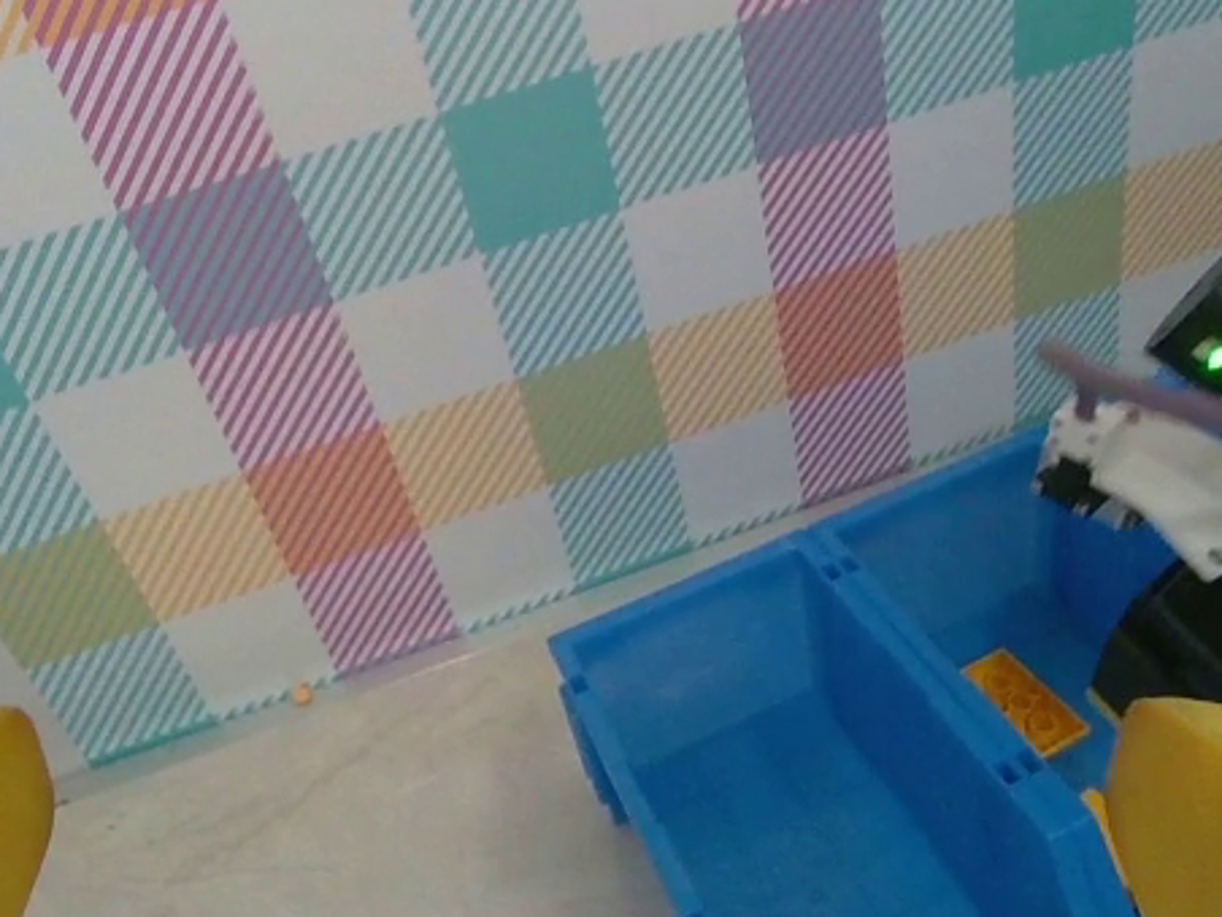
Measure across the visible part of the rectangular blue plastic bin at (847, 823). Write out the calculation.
Real size ≈ 15.8 cm
Opposite edges: (670, 896), (1023, 746)
Apparent size = sqrt((1023 - 670)^2 + (896 - 746)^2) = 384 px
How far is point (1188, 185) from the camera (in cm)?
73.4
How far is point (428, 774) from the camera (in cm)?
62.9
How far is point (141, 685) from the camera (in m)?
0.685
